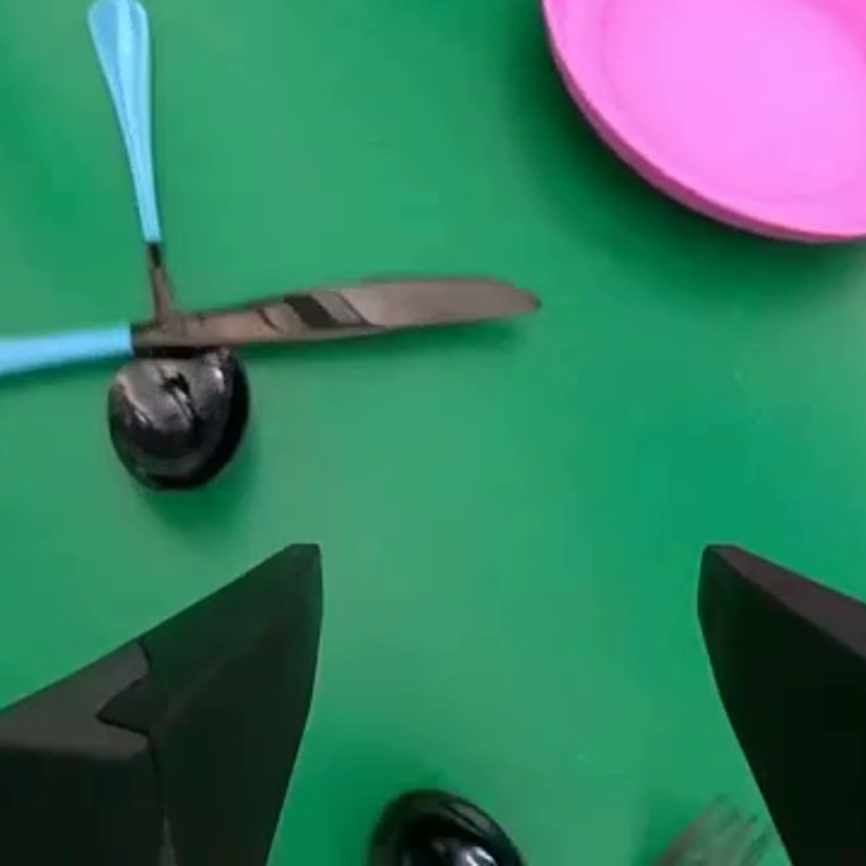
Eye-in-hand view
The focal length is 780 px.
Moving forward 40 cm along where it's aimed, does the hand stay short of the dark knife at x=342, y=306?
No.
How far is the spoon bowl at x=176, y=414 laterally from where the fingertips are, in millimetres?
83 mm left.
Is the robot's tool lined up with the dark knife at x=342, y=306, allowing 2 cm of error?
No.
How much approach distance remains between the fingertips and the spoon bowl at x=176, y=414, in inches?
4.2 in.
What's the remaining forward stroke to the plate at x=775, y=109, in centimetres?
26.1 cm.
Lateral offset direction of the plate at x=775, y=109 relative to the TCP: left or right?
Right.
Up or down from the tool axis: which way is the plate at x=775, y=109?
Up.
